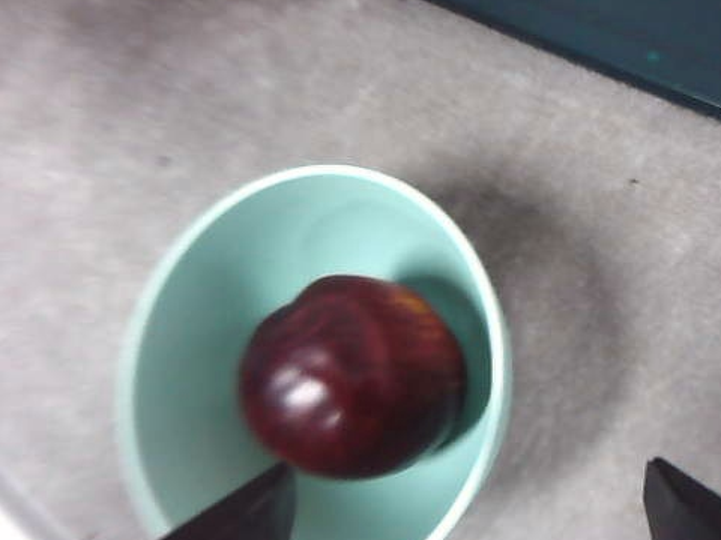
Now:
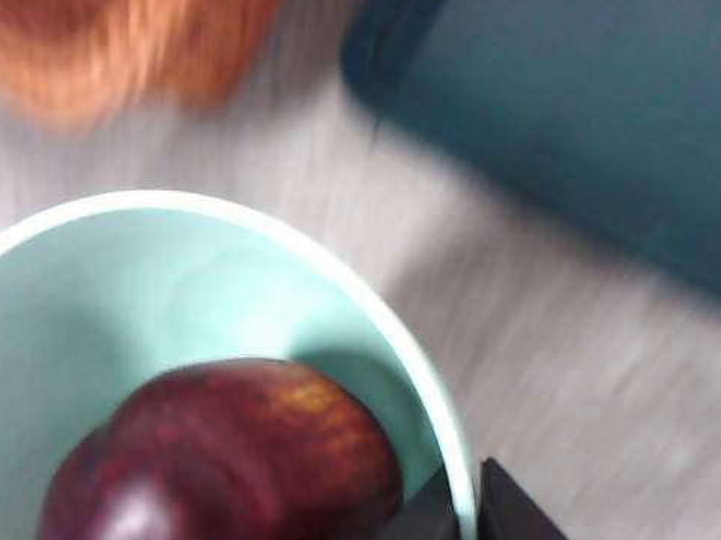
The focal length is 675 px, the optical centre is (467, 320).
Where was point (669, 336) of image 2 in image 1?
[683, 144]
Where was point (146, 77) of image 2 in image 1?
out of view
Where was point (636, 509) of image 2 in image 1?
[648, 298]
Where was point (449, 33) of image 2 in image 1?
out of view
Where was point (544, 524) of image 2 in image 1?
on the gripper
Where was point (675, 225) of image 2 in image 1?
[691, 40]
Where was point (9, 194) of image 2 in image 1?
[77, 62]
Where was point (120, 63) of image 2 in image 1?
out of view
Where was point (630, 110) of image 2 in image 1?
out of view
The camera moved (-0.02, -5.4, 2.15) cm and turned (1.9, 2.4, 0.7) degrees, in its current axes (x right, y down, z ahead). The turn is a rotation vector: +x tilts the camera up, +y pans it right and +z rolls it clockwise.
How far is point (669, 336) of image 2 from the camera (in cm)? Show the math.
Match in image 1: (683, 144)
Lens distortion: small
Corrected for the turn = (683, 144) rotated by (-1.9, -2.4, -0.7) degrees = (649, 167)
Shift in y = 167 - 336 = -169 px
Pixels from centre = 167 - 320 = -153 px
Depth = (focal length × move down - pixels from centre × move ahead) / shift = (675 × (-5.4) - (-153) × 2.15) / (-169) = (-3645 - (-328.95)) / (-169) = -3316.05 / (-169) = 19.6 cm
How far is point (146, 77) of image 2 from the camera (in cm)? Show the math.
Match in image 1: out of view, so can't triangulate
Depth ≈ 20.8 cm
